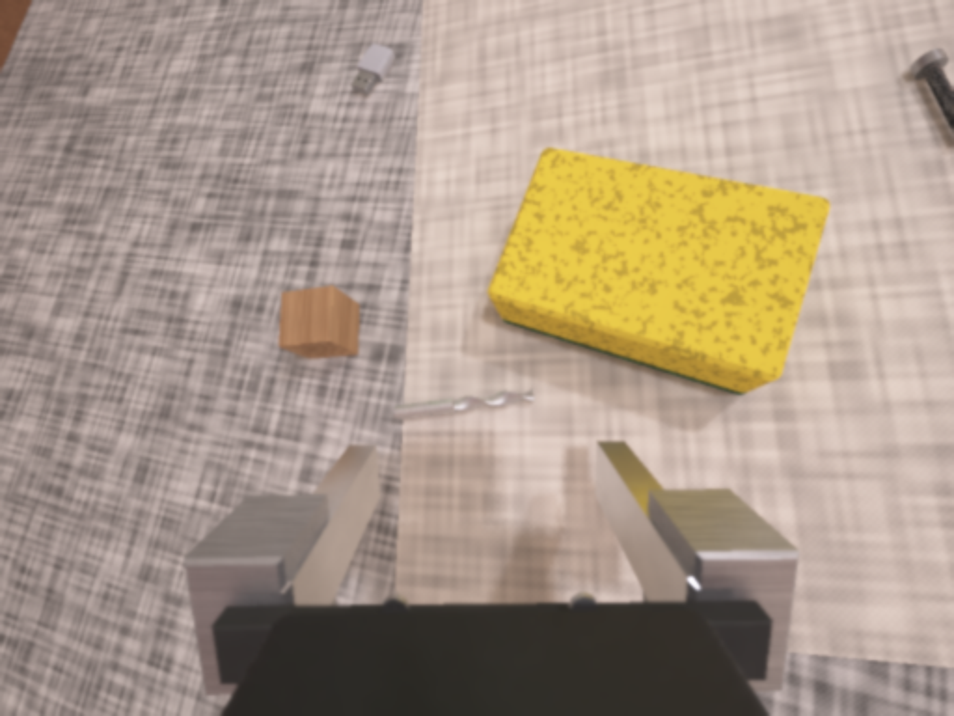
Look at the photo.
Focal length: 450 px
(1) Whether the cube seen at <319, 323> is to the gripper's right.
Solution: no
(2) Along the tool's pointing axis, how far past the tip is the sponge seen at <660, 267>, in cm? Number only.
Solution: 2.9
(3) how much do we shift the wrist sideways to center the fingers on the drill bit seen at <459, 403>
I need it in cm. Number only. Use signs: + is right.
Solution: -1.3
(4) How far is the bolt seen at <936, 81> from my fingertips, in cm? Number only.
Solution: 25.7
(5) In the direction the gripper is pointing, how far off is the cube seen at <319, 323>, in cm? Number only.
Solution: 6.7
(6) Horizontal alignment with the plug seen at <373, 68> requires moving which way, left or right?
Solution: left
